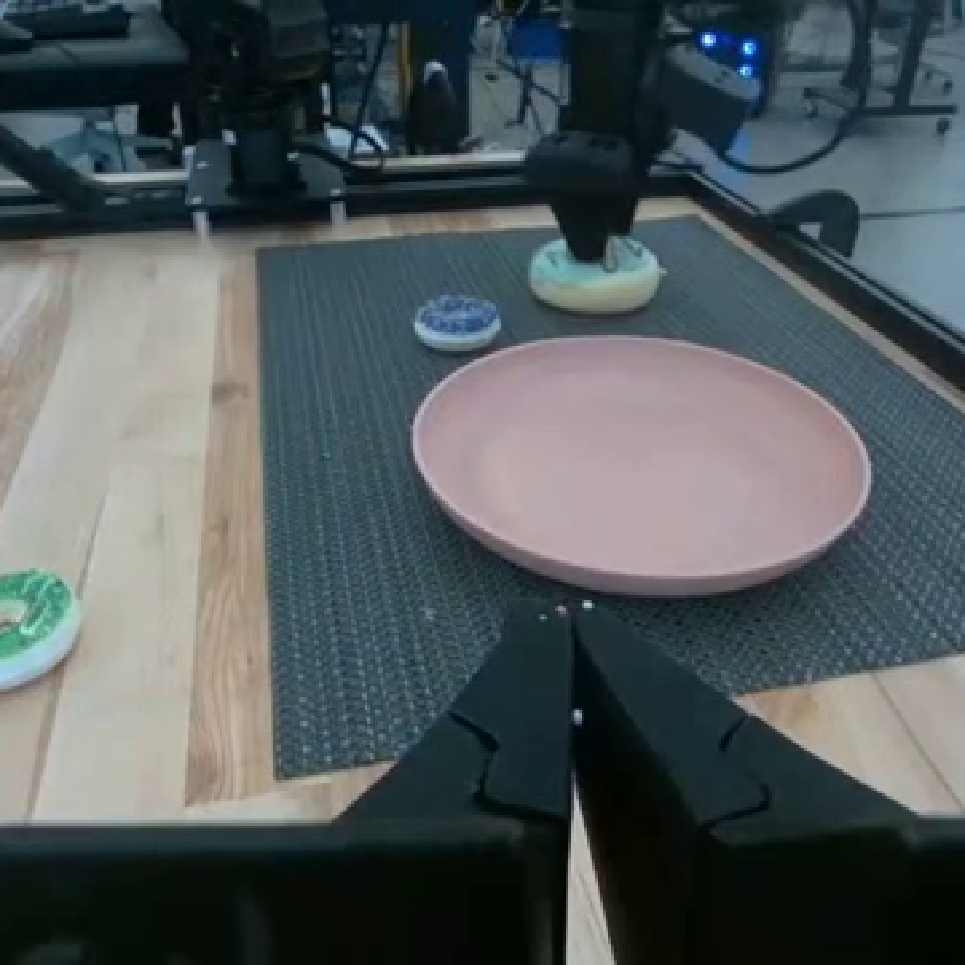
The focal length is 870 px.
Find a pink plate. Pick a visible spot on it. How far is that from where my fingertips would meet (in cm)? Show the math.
Where the fingertips would meet: at (567, 636), depth ≈ 10.9 cm
Pink plate: at (636, 459), depth ≈ 40.5 cm
Ahead = object depth − fingertip depth = 40.5 − 10.9 = 29.6 cm
Right of the fingertips ≈ 6.1 cm
Down from the fingertips ≈ -3.2 cm
Distance = √(ahead² + right² + down²) = √(29.6² + 6.1² + (-3.2)²) = 30.4 cm
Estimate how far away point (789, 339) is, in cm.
52.4
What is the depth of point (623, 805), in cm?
7.7
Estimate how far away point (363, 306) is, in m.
0.561
